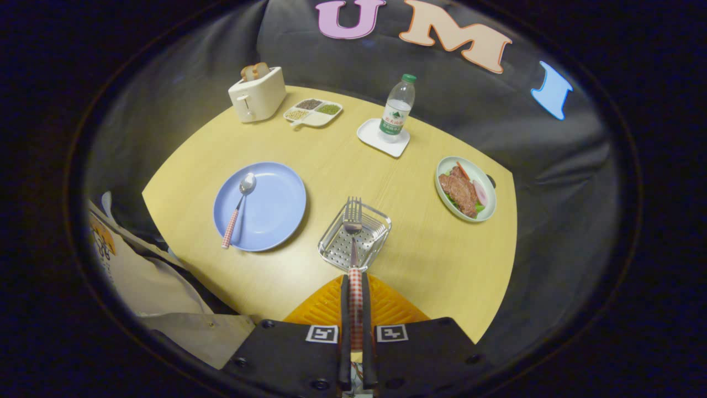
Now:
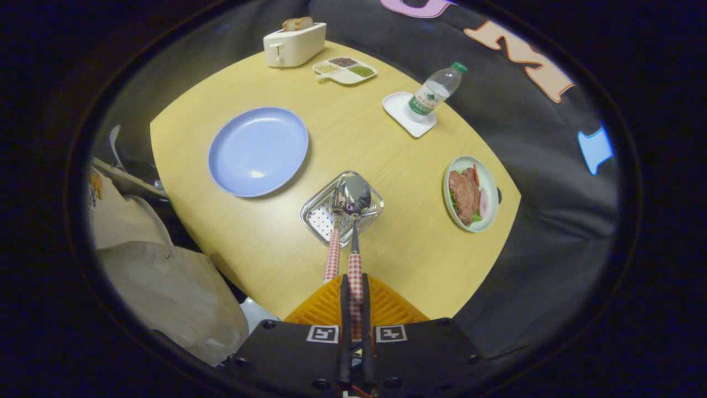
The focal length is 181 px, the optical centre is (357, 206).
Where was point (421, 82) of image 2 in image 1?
[383, 104]
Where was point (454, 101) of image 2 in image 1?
[417, 112]
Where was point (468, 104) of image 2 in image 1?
[430, 110]
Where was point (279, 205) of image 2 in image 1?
[295, 251]
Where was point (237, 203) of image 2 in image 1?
[254, 258]
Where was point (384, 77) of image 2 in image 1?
[350, 110]
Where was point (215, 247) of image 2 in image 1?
[243, 303]
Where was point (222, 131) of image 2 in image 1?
[220, 192]
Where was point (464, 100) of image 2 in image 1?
[426, 108]
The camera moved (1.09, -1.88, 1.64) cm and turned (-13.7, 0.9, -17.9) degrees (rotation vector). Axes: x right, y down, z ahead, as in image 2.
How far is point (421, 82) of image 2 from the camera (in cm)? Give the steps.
Same point in image 1: (383, 104)
Lens distortion: too large to triangulate
Estimated depth ≈ 46.4 cm
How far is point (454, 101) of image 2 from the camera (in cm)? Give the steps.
Same point in image 1: (417, 112)
Lens distortion: too large to triangulate
Estimated depth ≈ 45.4 cm
